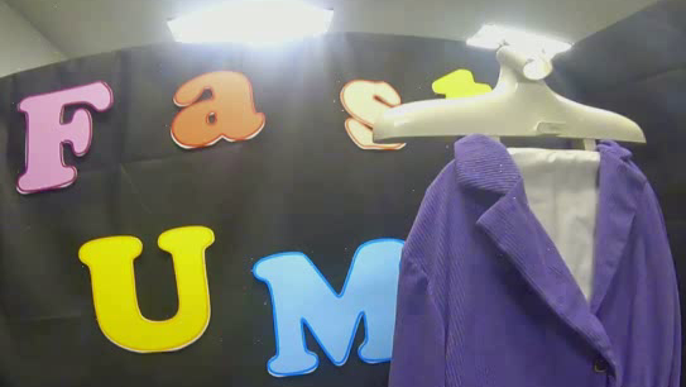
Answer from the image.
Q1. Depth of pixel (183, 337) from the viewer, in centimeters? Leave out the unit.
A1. 81.1

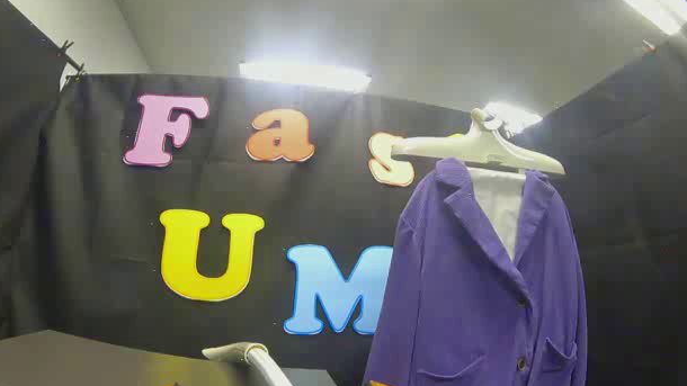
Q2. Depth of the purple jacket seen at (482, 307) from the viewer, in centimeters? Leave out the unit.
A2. 55.8

